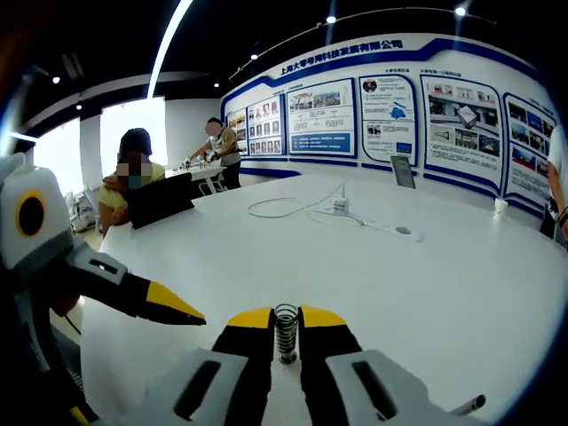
In this picture, how far from the camera is the small metal spring (centimetres)? 11.0
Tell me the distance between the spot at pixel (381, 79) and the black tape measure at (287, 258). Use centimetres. not found
